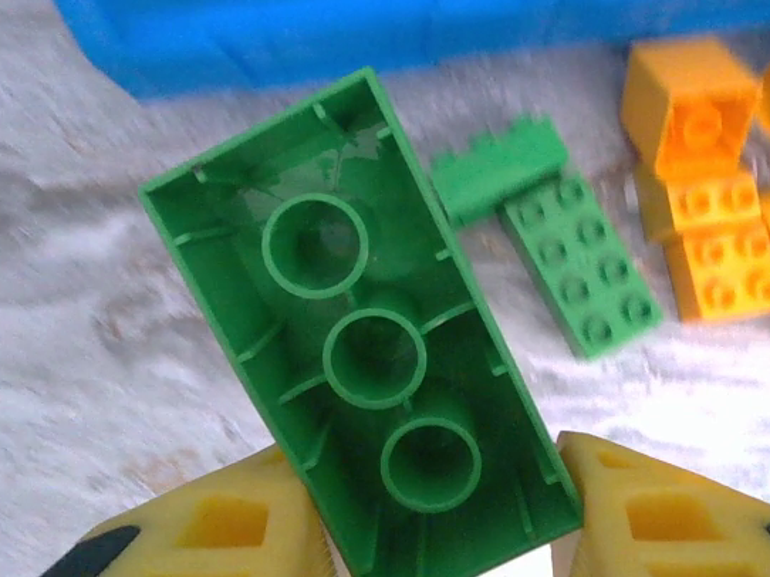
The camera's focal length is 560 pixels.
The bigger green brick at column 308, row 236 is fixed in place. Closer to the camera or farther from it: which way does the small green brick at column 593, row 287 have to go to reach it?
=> closer
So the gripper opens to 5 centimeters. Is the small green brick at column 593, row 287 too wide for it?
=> nope
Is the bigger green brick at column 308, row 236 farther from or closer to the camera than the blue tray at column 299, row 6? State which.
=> closer
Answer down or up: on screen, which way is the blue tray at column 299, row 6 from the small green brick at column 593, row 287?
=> up
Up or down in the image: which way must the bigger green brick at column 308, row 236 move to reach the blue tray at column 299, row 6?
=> up
